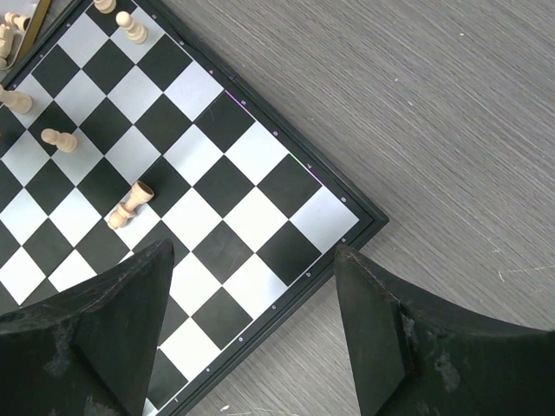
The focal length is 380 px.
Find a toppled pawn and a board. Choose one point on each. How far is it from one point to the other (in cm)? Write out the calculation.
Toppled pawn: at (58, 139), depth ≈ 29.4 cm
Board: at (255, 207), depth ≈ 28.3 cm
Offset across the image ≈ 16.4 cm
Depth offset = 29.4 - 28.3 = 1.1 cm
Distance = √(offset across the image² + depth offset²) = √(16.4² + 1.1²) = 16.4 cm
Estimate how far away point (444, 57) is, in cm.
28.5
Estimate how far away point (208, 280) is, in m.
0.287
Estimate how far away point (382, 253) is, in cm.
28.6
